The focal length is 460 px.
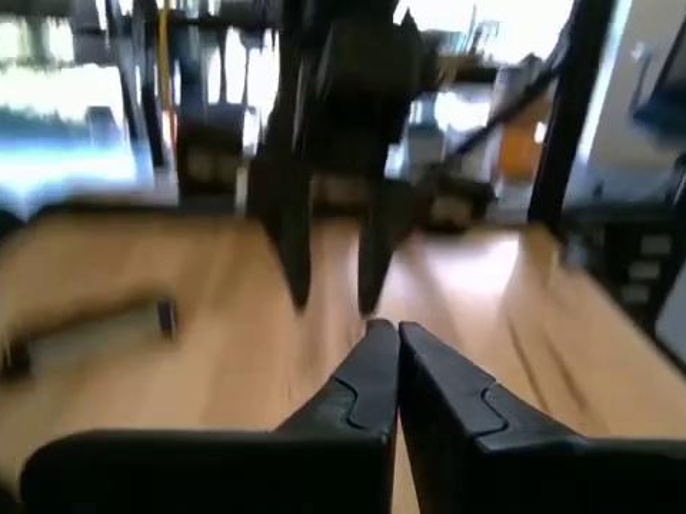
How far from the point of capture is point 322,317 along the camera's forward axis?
0.476 meters

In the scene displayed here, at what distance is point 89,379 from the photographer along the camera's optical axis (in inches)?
15.33

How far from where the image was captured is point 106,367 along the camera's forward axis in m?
0.402

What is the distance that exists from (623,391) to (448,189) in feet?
0.856

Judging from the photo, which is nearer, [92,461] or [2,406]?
[92,461]

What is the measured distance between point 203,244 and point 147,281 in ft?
0.342

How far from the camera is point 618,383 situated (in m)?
0.396

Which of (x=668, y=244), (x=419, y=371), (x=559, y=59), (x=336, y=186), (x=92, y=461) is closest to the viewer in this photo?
(x=92, y=461)

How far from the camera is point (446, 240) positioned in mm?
633

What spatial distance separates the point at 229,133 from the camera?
0.796ft

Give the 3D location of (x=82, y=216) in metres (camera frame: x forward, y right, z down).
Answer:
(0.675, -0.384, -0.060)

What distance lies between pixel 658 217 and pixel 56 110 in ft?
10.294

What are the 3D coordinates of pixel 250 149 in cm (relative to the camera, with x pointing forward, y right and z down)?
(24.9, -5.0, -5.8)

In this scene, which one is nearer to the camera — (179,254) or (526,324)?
(526,324)

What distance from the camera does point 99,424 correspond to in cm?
34.7

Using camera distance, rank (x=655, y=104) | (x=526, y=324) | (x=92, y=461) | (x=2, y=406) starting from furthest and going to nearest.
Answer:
(x=655, y=104)
(x=526, y=324)
(x=2, y=406)
(x=92, y=461)

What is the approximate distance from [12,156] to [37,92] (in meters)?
0.451

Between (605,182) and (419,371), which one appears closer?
(419,371)

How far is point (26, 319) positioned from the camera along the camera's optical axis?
1.511ft

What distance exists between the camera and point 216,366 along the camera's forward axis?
1.336ft

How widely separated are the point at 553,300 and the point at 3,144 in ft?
11.023

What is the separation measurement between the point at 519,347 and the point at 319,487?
44.0 centimetres

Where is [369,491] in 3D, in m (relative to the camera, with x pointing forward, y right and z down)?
(0.036, 0.002, 0.019)
